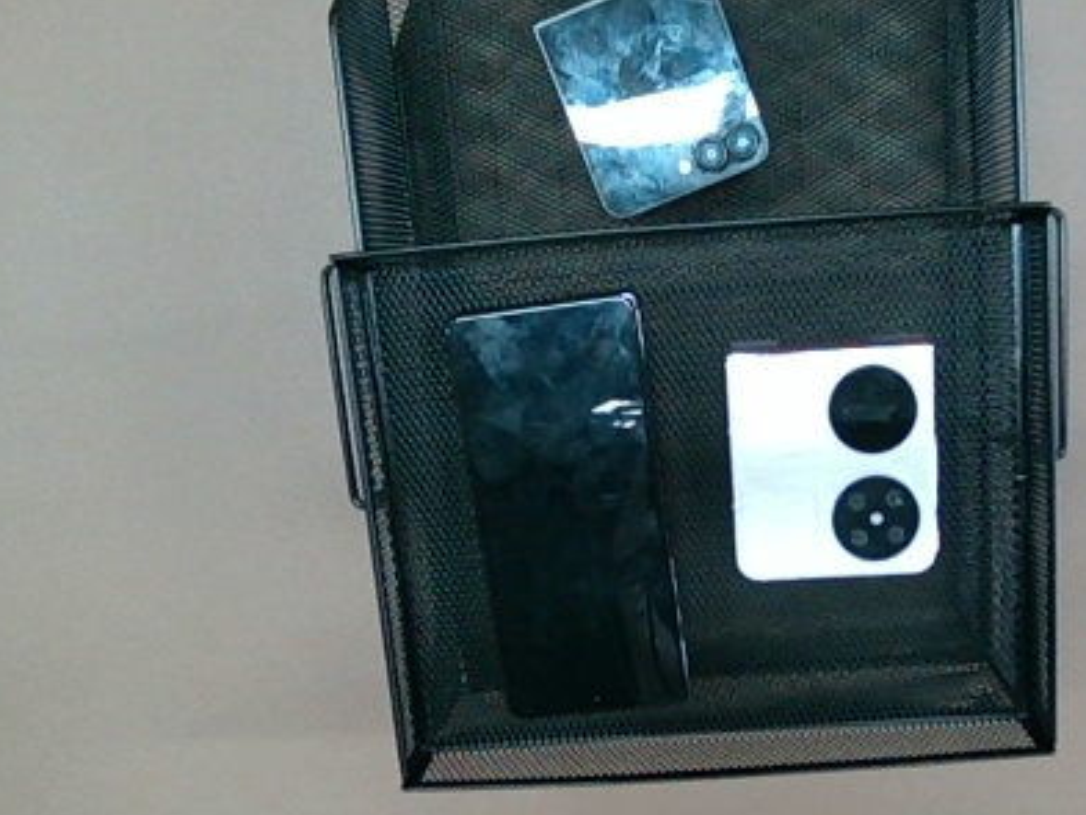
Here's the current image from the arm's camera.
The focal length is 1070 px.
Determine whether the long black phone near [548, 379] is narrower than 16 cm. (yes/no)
Yes.
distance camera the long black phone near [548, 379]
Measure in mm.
388 mm.
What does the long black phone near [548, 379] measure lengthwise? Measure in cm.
15.6 cm.
